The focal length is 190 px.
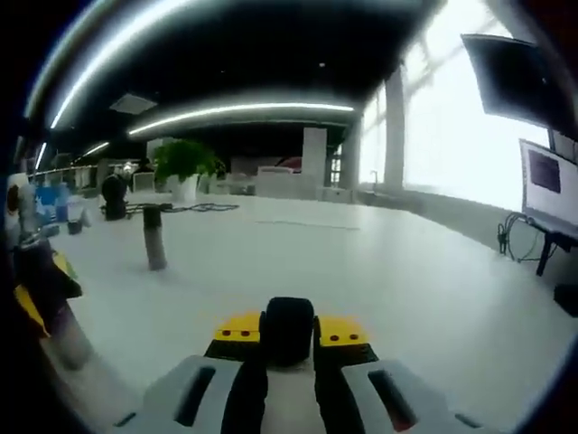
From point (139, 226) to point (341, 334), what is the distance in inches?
19.46

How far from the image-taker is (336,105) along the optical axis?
3.262m

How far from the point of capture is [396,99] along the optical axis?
5.222 ft

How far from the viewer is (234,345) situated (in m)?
0.065

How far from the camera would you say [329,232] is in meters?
0.432

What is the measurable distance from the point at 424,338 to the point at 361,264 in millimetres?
162

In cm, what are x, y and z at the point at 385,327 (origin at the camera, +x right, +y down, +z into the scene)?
(7.9, 9.6, 14.2)

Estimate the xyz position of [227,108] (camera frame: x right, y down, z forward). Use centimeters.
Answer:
(-142.6, -227.8, 317.4)

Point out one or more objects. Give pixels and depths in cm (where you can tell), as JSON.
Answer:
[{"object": "bottle", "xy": [41, 289]}, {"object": "cylinder", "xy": [153, 237], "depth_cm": 18.1}, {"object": "potted plant", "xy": [181, 167], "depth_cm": 70.6}, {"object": "small black cap", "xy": [289, 327], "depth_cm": 9.3}, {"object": "white table", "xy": [379, 280], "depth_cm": 22.8}]

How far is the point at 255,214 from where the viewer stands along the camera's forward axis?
57.1cm

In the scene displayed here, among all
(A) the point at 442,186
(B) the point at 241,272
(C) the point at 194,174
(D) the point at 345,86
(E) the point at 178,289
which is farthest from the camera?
(D) the point at 345,86

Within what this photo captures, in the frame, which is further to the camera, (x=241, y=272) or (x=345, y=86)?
(x=345, y=86)

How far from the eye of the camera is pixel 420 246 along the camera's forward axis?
36.3cm

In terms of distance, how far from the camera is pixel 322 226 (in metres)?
0.485

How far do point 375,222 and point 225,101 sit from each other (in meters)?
3.823

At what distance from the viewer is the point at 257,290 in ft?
0.640

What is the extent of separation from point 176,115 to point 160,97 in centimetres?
77.1
